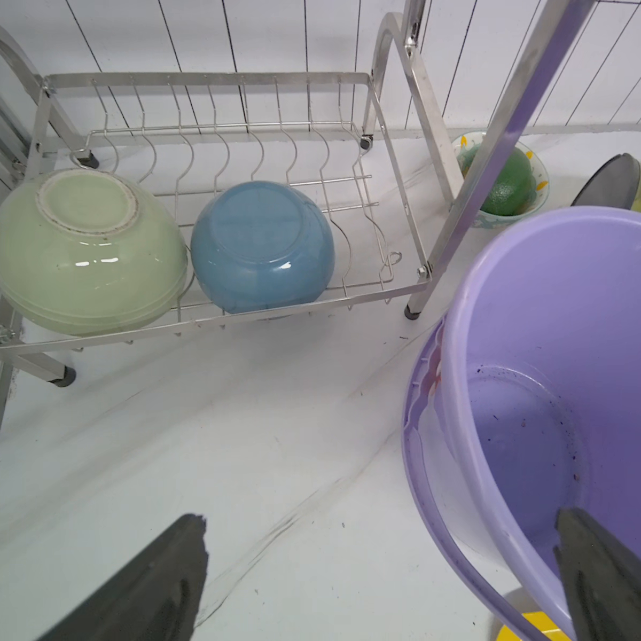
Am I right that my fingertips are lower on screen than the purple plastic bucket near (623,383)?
Yes.

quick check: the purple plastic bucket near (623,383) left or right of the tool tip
I'm going with right.

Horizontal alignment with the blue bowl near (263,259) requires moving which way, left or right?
Left, judging by the image.

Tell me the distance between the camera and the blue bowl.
The blue bowl sits about 257 millimetres away.

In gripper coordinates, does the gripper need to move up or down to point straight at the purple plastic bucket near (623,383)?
It's down.

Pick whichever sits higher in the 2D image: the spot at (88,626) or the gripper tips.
In the 2D image, the gripper tips appear higher than the spot at (88,626).

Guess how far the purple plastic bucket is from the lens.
Around 270 millimetres.

